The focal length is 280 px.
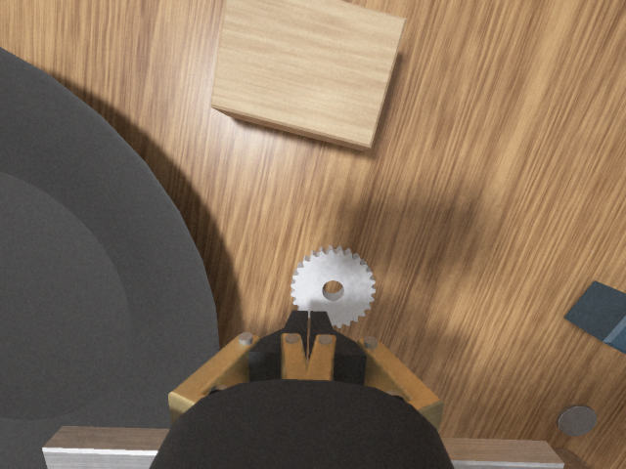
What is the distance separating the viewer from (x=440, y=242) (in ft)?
0.457

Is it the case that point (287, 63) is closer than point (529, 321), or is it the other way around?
point (287, 63)

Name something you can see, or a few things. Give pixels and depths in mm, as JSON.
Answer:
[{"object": "block", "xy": [306, 66], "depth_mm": 101}, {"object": "coin", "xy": [576, 419], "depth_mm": 159}, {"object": "gear", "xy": [339, 271], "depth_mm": 135}, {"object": "cube", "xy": [602, 315], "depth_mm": 131}]

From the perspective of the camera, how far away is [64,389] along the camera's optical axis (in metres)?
0.161

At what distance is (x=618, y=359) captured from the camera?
0.499 ft

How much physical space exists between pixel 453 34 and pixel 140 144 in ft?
0.477

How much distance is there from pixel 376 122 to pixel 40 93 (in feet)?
0.419

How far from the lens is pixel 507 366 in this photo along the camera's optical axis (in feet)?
0.508

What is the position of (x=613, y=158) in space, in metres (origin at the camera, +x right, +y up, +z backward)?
(0.136, 0.034, -0.128)

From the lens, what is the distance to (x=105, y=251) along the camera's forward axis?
5.53 inches

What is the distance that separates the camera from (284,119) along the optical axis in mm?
105

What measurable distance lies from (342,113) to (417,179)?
0.166ft

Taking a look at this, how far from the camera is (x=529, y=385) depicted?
15.7cm

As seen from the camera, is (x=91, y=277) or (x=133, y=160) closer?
(x=133, y=160)

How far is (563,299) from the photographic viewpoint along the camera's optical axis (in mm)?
145

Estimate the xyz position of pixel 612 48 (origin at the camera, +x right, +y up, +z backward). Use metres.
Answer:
(0.125, 0.078, -0.118)

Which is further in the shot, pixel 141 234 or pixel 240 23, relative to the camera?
pixel 141 234

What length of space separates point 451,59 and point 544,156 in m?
0.061
